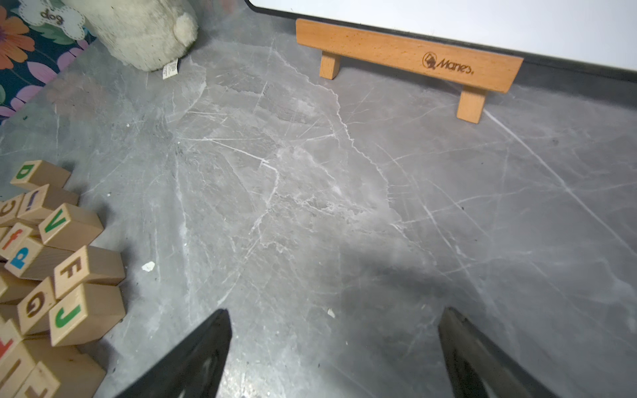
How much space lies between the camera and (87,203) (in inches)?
10.29

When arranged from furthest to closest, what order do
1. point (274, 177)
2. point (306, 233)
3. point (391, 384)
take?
point (274, 177)
point (306, 233)
point (391, 384)

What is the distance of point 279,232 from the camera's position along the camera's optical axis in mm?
194

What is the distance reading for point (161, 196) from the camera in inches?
9.47

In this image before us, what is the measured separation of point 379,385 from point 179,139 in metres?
0.307

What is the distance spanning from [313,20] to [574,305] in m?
0.291

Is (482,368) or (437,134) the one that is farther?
(437,134)

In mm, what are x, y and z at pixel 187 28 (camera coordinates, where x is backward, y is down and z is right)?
(-315, -220, -200)

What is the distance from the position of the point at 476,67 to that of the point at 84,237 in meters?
0.379

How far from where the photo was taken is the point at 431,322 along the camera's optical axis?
145mm

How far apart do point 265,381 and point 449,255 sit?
0.150m

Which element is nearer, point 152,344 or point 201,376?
point 201,376

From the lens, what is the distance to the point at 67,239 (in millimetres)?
218

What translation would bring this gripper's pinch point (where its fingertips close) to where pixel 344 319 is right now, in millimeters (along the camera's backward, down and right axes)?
(-61, 31, 11)

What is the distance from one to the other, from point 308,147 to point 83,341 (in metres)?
0.237

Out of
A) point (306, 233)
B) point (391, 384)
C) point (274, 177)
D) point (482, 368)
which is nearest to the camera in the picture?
point (482, 368)

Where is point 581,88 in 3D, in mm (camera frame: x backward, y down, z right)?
(-191, -85, 217)

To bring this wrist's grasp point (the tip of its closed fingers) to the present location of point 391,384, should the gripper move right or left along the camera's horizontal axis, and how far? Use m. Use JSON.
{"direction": "right", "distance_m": 0.038}

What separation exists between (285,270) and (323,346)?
0.057 m

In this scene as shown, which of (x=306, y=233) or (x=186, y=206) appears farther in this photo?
(x=186, y=206)

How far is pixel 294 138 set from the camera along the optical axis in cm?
23.5

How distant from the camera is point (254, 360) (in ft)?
0.516

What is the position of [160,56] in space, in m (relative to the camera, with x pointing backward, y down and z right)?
(-0.327, -0.188, -0.247)

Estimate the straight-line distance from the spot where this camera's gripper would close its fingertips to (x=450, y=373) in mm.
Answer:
49

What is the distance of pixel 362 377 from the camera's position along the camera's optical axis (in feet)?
0.461

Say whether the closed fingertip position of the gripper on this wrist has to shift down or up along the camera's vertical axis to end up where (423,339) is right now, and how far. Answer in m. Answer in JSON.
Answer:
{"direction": "down", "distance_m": 0.036}

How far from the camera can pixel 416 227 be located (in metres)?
0.171
